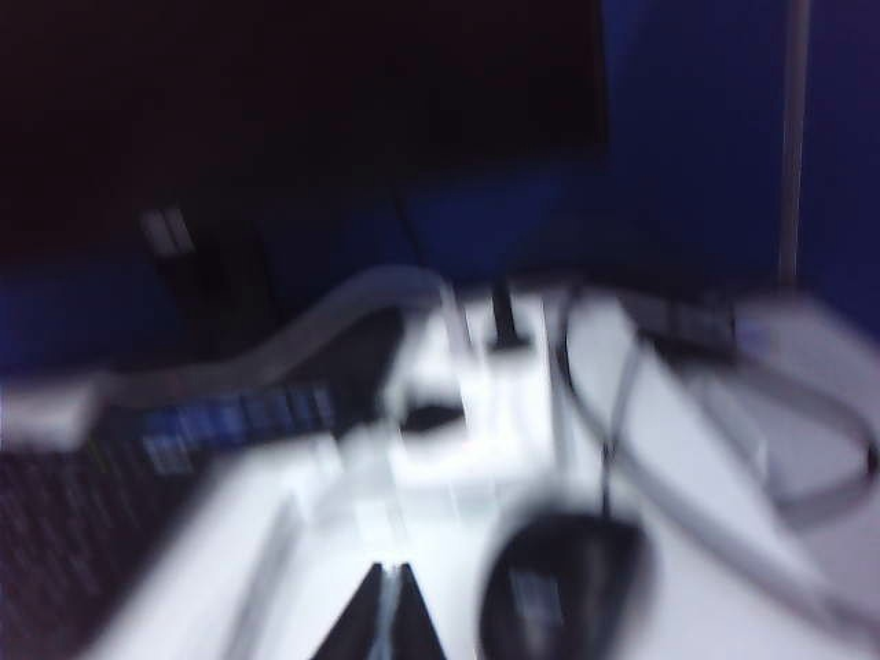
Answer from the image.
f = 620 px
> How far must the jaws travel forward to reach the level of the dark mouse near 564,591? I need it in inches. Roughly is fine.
Approx. 4 inches.
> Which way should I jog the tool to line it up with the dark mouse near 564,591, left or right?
Right.
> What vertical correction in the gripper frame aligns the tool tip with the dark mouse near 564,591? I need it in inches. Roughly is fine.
Down: 5 inches.
